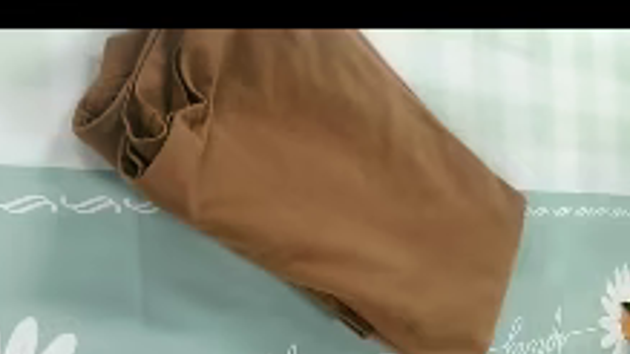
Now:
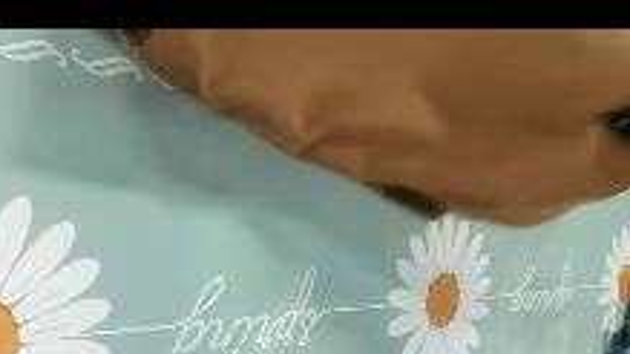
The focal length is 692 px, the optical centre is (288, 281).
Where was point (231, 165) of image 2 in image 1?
[206, 268]
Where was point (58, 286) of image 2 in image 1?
out of view
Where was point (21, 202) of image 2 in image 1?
[29, 322]
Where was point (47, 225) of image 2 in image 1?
[52, 338]
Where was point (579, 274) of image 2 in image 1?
[573, 320]
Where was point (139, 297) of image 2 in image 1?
out of view
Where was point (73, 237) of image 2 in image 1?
[75, 344]
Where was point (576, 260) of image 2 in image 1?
[568, 307]
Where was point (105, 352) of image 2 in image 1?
out of view
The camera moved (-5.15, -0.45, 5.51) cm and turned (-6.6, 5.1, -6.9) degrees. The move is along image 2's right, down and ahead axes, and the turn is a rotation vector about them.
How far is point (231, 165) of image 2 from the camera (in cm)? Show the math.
In image 1: (206, 268)
Lens distortion: small
Corrected for the turn = (206, 268) rotated by (6.6, -5.1, 6.9) degrees = (149, 173)
Disparity in x = 149 − 231 = -82 px
Pixels from centre = 149 − 288 = -139 px
Depth = (focal length × move right − pixels from centre × move ahead) ÷ disparity = (692 × (-5.15) − (-139) × 5.51) ÷ (-82) = (-3563.8 − (-765.89)) ÷ (-82) = -2797.91 ÷ (-82) = 34.1 cm
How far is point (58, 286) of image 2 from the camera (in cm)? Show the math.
In image 1: out of view, so can't triangulate
Estimated depth ≈ 28.7 cm
